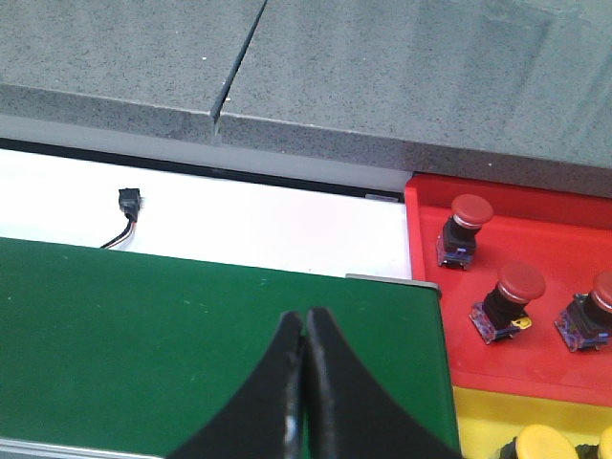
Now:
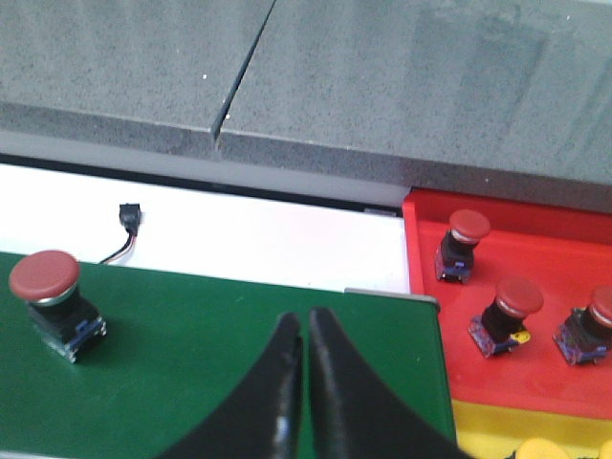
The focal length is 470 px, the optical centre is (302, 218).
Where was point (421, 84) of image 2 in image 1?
[424, 66]
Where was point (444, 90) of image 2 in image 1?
[447, 72]
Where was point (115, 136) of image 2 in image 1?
[113, 119]
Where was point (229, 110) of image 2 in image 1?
[229, 92]
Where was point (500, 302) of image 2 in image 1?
[502, 288]
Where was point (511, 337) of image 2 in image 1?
[512, 323]
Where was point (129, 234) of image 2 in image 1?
[129, 220]
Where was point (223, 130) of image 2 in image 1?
[223, 113]
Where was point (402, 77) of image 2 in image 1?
[405, 59]
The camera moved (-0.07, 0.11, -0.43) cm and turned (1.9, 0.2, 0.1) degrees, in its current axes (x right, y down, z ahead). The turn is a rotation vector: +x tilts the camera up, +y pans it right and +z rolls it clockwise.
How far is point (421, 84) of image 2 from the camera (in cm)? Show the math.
Same point in image 1: (424, 66)
Lens distortion: small
Corrected for the turn = (424, 66) rotated by (-1.9, -0.2, -0.1) degrees = (421, 83)
Shift in y = 83 - 84 = -1 px, too small to triangulate
Estimated depth ≈ 60.5 cm
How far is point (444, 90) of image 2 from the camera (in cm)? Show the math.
Same point in image 1: (447, 72)
Lens distortion: small
Corrected for the turn = (447, 72) rotated by (-1.9, -0.2, -0.1) degrees = (444, 89)
Shift in y = 89 - 90 = -1 px, too small to triangulate
Estimated depth ≈ 59.8 cm
